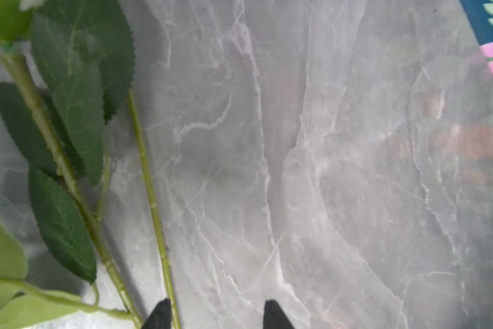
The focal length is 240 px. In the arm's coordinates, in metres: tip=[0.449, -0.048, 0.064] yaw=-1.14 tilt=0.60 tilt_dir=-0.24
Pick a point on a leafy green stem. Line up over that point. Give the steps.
Leafy green stem: at (150, 182)
Where the gripper would land: (190, 269)
Offset right in the picture ≈ -0.022 m
Offset up in the picture ≈ 0.048 m
Picture right, in the arm's axes = (cos(yaw), sin(yaw)) = (cos(-1.14), sin(-1.14)) = (0.418, -0.909)
Picture up, in the arm's axes = (-sin(yaw), cos(yaw)) = (0.909, 0.418)
Move = offset right * picture right + offset up * picture up = -0.022 * (0.418, -0.909) + 0.048 * (0.909, 0.418) = (0.034, 0.040) m
Target = tip + move = (0.449, -0.048) + (0.034, 0.040) = (0.483, -0.008) m
Distance to move = sqrt(0.034^2 + 0.040^2) = 0.052 m
Lined up before the move (within 0.02 m)? 0.052 >= 0.02, so no
